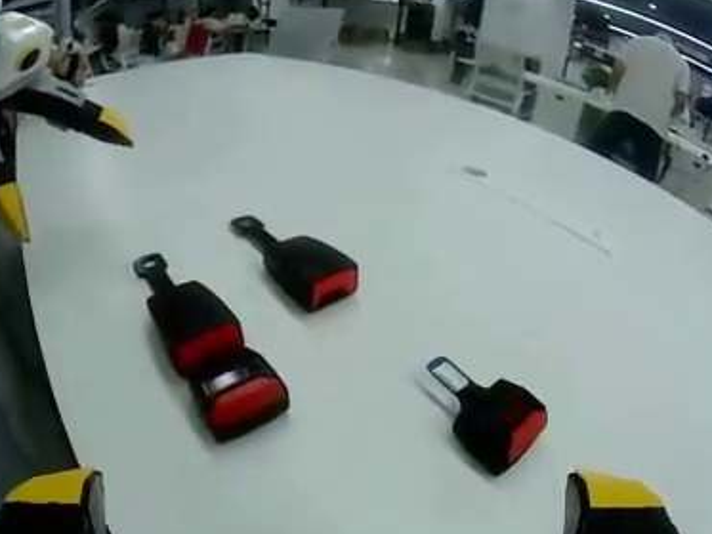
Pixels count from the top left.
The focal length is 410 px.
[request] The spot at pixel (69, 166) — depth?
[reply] 54.3 cm
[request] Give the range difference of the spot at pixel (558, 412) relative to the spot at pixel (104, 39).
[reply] -329.2 cm
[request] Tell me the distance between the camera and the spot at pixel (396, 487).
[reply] 21.4 cm
